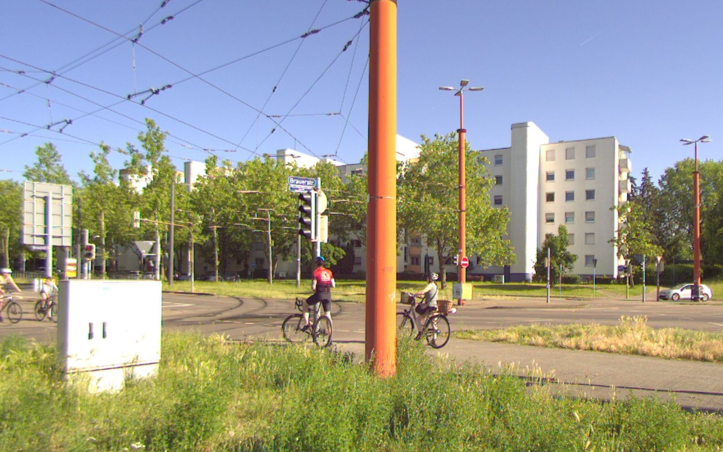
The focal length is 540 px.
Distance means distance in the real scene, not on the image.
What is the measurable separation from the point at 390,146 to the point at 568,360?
4937 millimetres

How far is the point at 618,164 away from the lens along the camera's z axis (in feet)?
230

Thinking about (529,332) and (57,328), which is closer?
(57,328)

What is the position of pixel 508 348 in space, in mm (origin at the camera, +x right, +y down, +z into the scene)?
(3033, 2434, 10683)

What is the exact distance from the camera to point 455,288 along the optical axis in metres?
31.2

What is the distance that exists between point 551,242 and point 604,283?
7.21 m

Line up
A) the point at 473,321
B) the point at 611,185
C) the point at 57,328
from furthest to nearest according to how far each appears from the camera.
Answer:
the point at 611,185 > the point at 473,321 > the point at 57,328

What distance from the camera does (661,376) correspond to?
7491mm

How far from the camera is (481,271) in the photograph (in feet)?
244

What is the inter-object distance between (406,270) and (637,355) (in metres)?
67.8

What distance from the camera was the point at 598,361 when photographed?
28.9 feet

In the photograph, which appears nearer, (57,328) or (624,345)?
(57,328)

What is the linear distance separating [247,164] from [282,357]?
4956cm

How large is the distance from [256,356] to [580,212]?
68437 millimetres

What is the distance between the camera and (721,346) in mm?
9723

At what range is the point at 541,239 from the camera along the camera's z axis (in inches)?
2822

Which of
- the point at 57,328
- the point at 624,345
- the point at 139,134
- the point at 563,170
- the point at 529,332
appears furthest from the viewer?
the point at 563,170

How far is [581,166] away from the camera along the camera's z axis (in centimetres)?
6951

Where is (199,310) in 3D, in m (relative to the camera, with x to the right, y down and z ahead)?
(-6.96, 3.57, 23.77)

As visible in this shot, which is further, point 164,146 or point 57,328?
point 164,146

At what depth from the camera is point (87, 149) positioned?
175ft

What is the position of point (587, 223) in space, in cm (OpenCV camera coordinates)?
(2980, -34, 6847)

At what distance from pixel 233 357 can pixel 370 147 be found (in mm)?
3702
